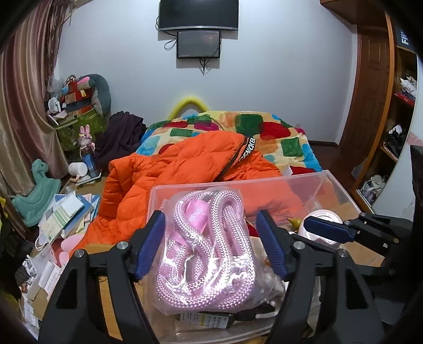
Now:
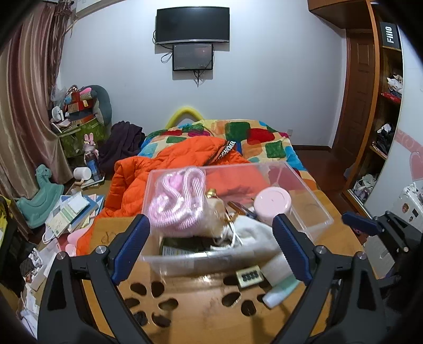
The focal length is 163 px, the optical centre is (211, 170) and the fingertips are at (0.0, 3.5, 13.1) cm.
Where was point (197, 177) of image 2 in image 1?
[231, 205]
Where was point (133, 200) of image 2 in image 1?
[130, 217]
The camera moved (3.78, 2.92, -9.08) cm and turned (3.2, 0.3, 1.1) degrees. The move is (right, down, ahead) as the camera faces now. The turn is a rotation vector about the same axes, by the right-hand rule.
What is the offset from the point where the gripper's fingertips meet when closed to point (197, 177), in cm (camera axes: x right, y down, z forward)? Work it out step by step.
In image 1: (231, 205)
Lens distortion: small
Without the rotation = (231, 205) rotated by (-3.2, -0.3, -1.1) degrees = (231, 214)
Disparity in y = 214 - 177 = 37 px
Pixels from centre = 214 - 170 = 44 px
Depth = (focal length * move down - pixels from centre * move ahead) / disparity = (163 * 2.92 - 44 * (-9.08)) / 37 = (475.96 - (-399.52)) / 37 = 875.48 / 37 = 23.7 cm
Right of the camera = (x - centre x) * depth / focal length = (197 - 211) * 23.7 / 163 = -2.0 cm
Down from the camera = (y - centre y) * depth / focal length = (177 - 170) * 23.7 / 163 = 1.0 cm
Offset = (right, down, depth) - fingertips = (-2.0, 1.0, 23.7) - (0.0, 3.5, 13.1) = (-2.0, -2.5, 10.6) cm
Between the fingers? no
